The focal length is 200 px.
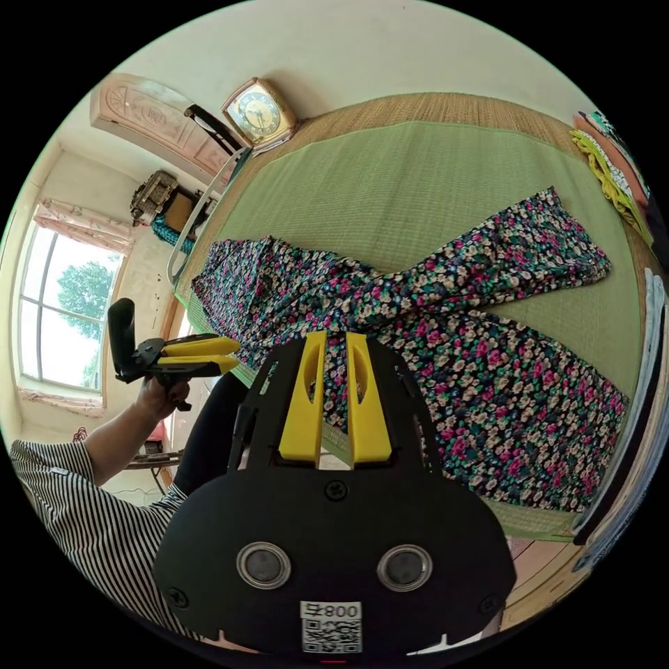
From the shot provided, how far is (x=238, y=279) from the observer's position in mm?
443

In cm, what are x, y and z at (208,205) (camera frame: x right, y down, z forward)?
(-140.7, -146.1, 153.1)

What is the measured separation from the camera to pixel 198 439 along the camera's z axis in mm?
352

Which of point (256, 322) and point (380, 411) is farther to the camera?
point (256, 322)

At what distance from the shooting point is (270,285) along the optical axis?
376mm

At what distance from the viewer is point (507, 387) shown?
0.539ft

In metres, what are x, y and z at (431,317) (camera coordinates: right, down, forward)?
(0.116, -0.028, 0.224)

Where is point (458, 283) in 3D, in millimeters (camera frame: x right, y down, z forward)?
(141, -66, 197)

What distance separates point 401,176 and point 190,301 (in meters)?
0.808

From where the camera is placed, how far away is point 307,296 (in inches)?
12.02

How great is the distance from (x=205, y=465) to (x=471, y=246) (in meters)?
0.628

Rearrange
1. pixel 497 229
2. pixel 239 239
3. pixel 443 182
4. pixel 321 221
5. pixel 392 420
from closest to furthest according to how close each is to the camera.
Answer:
1. pixel 392 420
2. pixel 497 229
3. pixel 443 182
4. pixel 321 221
5. pixel 239 239

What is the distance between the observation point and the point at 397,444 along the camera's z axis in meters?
0.062

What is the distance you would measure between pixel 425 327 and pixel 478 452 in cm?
16.4

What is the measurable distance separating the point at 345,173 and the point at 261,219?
0.924 feet

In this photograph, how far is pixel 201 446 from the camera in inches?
13.58

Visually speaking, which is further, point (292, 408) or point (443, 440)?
point (443, 440)

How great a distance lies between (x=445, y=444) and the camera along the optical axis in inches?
7.56

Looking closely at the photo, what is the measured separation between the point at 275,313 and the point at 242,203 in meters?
0.608

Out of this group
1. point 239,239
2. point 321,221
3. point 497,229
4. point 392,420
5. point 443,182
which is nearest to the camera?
point 392,420

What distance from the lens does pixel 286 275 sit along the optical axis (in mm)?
360

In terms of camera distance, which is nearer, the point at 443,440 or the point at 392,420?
the point at 392,420

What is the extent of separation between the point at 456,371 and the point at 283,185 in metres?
0.668
